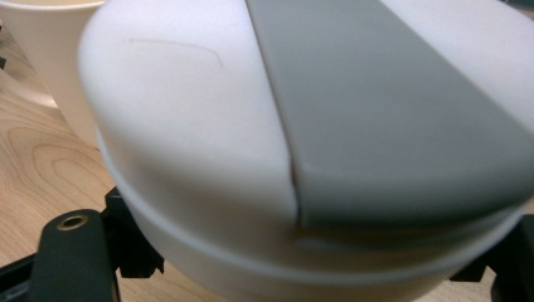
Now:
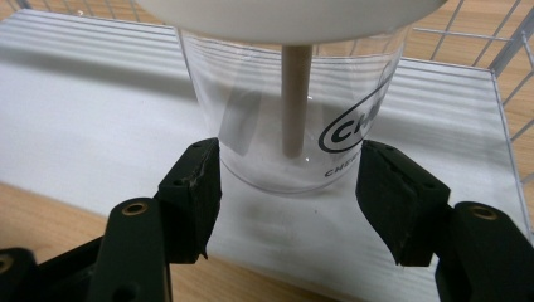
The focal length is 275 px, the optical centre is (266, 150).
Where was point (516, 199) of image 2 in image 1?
out of view
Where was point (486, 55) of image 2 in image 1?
out of view
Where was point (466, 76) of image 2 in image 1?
out of view
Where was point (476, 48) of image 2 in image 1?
out of view
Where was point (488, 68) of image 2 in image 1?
out of view
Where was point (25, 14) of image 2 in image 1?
out of view
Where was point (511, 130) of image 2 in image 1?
out of view
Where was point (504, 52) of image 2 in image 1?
out of view
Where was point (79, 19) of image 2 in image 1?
out of view
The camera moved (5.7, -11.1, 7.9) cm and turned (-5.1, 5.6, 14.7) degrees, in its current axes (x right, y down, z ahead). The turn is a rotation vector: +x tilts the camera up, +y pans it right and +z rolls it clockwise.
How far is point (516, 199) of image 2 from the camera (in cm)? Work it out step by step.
Same point in image 1: out of view, so can't triangulate
Estimated depth ≈ 12.2 cm
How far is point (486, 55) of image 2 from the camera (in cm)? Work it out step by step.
Same point in image 1: out of view, so can't triangulate
Estimated depth ≈ 19.4 cm
